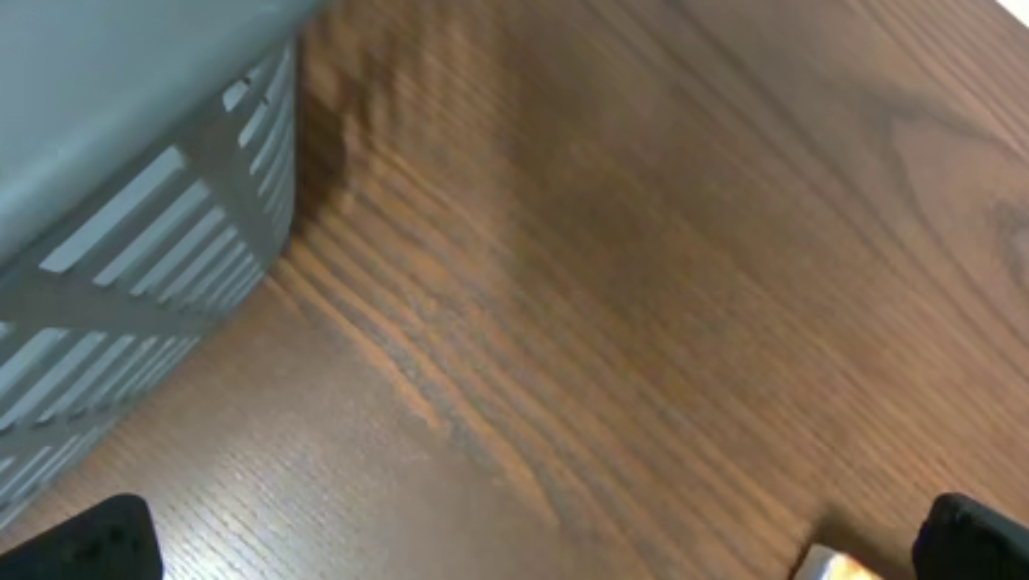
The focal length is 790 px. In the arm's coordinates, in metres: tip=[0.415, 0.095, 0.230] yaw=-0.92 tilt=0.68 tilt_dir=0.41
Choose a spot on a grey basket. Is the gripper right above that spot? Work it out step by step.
Grey basket: at (20, 173)
Spot straight below the gripper: (416, 458)
Error right in the image ≈ -0.054 m
Error up in the image ≈ 0.038 m
Image right, in the arm's axes = (cos(yaw), sin(yaw)) = (cos(-0.92), sin(-0.92)) = (0.606, -0.796)
Image up, in the arm's axes = (-sin(yaw), cos(yaw)) = (0.796, 0.606)
Move = error right × image right + error up × image up = -0.054 × (0.606, -0.796) + 0.038 × (0.796, 0.606) = (-0.002, 0.066) m
Target = tip + move = (0.415, 0.095) + (-0.002, 0.066) = (0.413, 0.161) m
Distance to move = √((-0.002)² + 0.066²) = 0.066 m
Lined up (within 0.02 m)? 0.066 ≥ 0.02, so no
